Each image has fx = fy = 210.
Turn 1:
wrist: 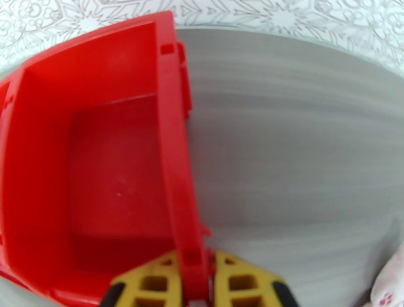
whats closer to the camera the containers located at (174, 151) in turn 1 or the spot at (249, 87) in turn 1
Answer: The containers located at (174, 151) in turn 1.
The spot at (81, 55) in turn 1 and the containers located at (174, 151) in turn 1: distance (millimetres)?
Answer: About 98 mm.
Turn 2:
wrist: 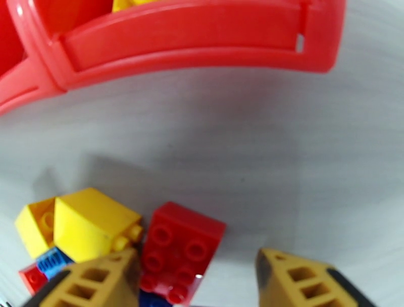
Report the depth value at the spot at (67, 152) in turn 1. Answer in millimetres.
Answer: About 155 mm.
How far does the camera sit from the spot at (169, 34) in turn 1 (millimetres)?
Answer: About 92 mm.
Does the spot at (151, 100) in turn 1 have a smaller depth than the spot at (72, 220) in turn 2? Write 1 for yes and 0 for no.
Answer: 0
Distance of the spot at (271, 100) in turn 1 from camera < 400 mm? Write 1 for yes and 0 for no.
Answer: 1
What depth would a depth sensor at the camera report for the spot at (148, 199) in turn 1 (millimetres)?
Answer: About 145 mm.
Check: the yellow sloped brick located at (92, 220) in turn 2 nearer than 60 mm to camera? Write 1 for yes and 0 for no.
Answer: 0
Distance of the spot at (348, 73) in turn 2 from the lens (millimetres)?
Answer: About 83 mm.
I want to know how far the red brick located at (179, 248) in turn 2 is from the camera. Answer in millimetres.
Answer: About 88 mm.
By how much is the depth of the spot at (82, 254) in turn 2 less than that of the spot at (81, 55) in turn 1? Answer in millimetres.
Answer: 23 mm.
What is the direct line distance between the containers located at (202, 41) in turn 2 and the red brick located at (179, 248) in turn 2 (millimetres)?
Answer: About 84 mm.
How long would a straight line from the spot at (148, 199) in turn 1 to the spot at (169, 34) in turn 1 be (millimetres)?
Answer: About 108 mm.
